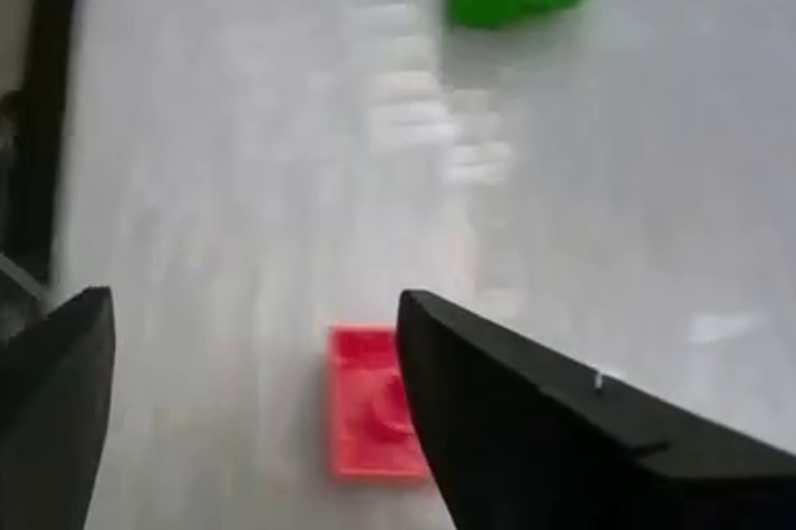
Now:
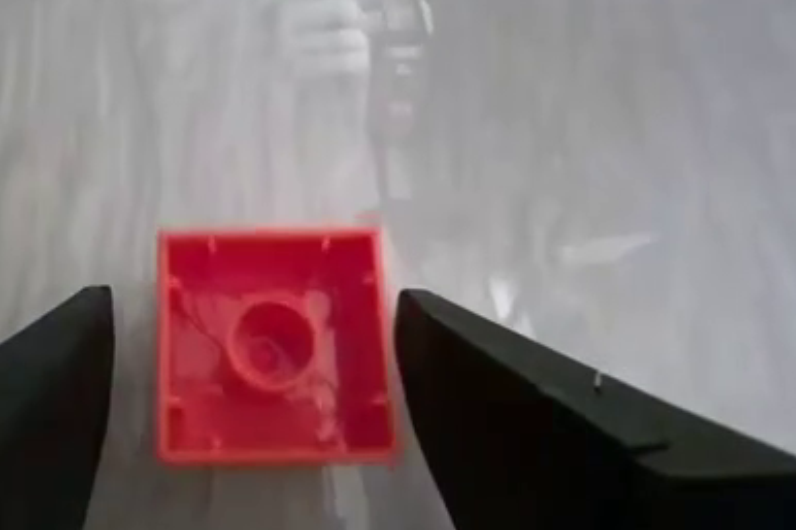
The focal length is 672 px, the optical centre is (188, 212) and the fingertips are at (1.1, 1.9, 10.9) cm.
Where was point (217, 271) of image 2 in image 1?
[370, 354]
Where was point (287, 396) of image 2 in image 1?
[413, 432]
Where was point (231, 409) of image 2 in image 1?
[377, 444]
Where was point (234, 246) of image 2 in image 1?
[380, 336]
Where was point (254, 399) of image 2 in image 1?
[391, 438]
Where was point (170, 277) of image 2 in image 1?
[340, 357]
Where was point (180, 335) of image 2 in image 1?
[345, 396]
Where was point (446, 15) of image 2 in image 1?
[526, 154]
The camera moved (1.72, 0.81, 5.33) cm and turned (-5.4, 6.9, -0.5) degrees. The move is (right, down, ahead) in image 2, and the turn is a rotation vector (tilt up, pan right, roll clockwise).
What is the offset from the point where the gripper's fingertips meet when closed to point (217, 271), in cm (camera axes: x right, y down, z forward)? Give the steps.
Match in image 1: (370, 354)
Lens distortion: small
Without the rotation = (370, 354) rotated by (5.4, -6.9, 0.5) degrees = (282, 287)
Parallax in x = 282 - 217 = 65 px
Pixels from centre = 282 - 188 = 94 px
Depth = (focal length × move right - pixels from centre × move ahead) / parallax = (672 × 1.72 - 94 × 5.33) / 65 = (1155.84 - 501.02) / 65 = 654.82 / 65 = 10.1 cm
Right of the camera = (x - centre x) × depth / focal length = (217 - 188) × 10.1 / 672 = 0.4 cm
Down from the camera = (y - centre y) × depth / focal length = (271 - 212) × 10.1 / 672 = 0.9 cm
Offset = (right, down, depth) - fingertips = (0.4, 0.9, 10.1) - (1.1, 1.9, 10.9) = (-0.7, -1.0, -0.8) cm
Between the fingers? maybe
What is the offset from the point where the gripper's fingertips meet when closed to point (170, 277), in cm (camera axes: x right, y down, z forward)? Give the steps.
Match in image 1: (340, 357)
Lens distortion: small
Without the rotation = (340, 357) rotated by (5.4, -6.9, 0.5) degrees = (254, 291)
Parallax in x = 254 - 170 = 84 px
Pixels from centre = 254 - 188 = 66 px
Depth = (focal length × move right - pixels from centre × move ahead) / parallax = (672 × 1.72 - 66 × 5.33) / 84 = (1155.84 - 351.78) / 84 = 804.06 / 84 = 9.6 cm
Right of the camera = (x - centre x) × depth / focal length = (170 - 188) × 9.6 / 672 = -0.3 cm
Down from the camera = (y - centre y) × depth / focal length = (277 - 212) × 9.6 / 672 = 0.9 cm
Offset = (right, down, depth) - fingertips = (-0.3, 0.9, 9.6) - (1.1, 1.9, 10.9) = (-1.4, -1.0, -1.3) cm
Between the fingers? maybe
